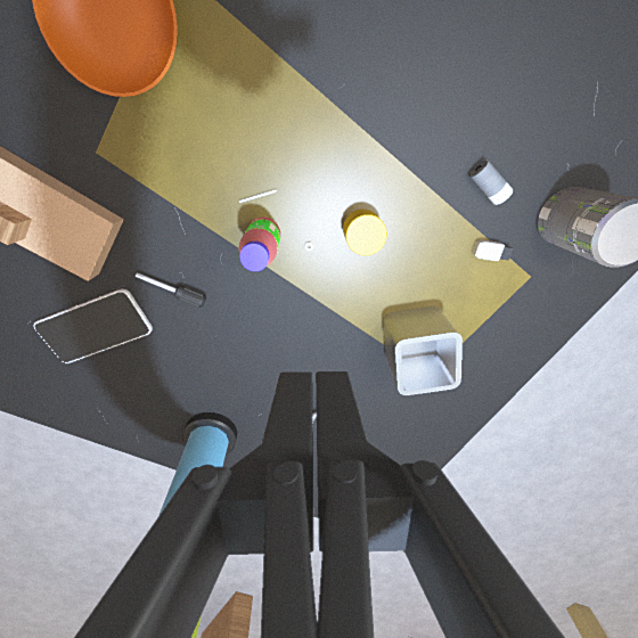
**Question:** The bin at pixel (423, 358) closer than the bottle at pixel (260, 244)?
**Answer:** No.

**Question:** The plug at pixel (491, 251) closer than the bowl at pixel (111, 41)?
**Answer:** No.

**Question:** Point (132, 524) closer than the cylinder at pixel (365, 232)?
**Answer:** No.

